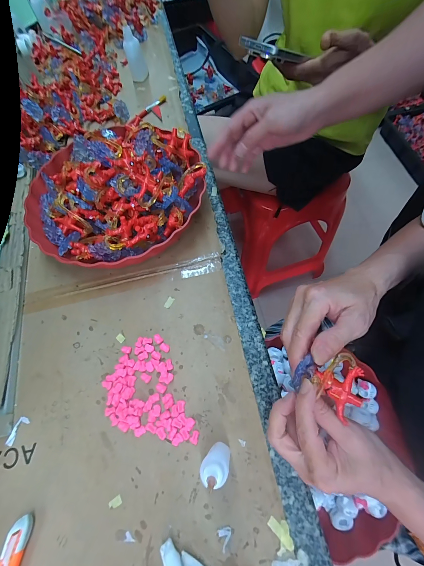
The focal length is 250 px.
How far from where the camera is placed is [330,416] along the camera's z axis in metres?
0.22

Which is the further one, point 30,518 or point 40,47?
point 40,47

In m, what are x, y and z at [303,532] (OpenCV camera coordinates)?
(0.086, 0.233, 0.237)

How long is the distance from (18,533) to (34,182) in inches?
15.91

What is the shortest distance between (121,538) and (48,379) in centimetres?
17.8

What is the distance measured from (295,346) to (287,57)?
404 millimetres

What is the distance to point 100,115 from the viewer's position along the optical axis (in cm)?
47.3

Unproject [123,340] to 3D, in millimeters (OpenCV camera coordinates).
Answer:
(-109, 71, 313)

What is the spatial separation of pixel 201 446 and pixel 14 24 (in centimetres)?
90.3

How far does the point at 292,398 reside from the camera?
23.0 cm

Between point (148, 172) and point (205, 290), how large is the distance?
166mm

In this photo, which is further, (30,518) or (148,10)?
(148,10)

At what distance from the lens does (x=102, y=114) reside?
1.549ft

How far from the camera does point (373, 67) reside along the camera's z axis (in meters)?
0.27

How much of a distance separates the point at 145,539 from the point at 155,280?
26.2 centimetres

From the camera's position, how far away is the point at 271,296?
41.86 inches

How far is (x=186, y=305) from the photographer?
1.064 feet

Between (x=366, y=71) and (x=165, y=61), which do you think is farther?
(x=165, y=61)

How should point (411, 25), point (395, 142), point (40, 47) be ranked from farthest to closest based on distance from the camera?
1. point (395, 142)
2. point (40, 47)
3. point (411, 25)

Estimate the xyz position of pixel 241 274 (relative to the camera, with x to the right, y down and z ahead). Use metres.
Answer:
(0.040, -0.012, 0.347)

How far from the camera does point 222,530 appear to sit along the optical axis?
23.4cm

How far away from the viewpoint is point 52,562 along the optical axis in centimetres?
23.3

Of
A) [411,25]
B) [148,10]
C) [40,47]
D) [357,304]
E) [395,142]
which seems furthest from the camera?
[395,142]
